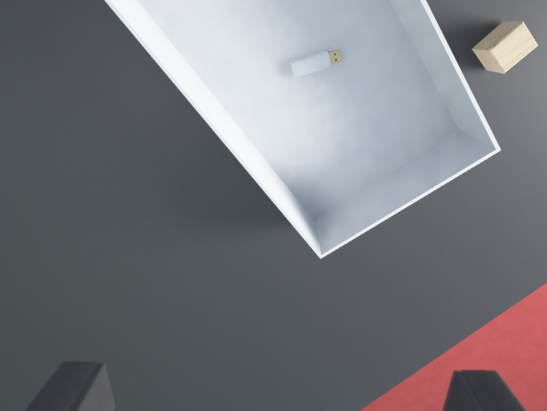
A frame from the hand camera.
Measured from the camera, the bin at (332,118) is 40.1 centimeters away.
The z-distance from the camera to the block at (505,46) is 33.9 centimeters.
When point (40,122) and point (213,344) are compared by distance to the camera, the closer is point (40,122).
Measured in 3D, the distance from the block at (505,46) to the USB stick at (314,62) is 17.7 centimeters.
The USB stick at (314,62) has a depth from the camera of 36.7 centimeters.
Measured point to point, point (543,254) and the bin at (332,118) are 34.5 centimeters apart.
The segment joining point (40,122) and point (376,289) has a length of 47.0 centimeters.
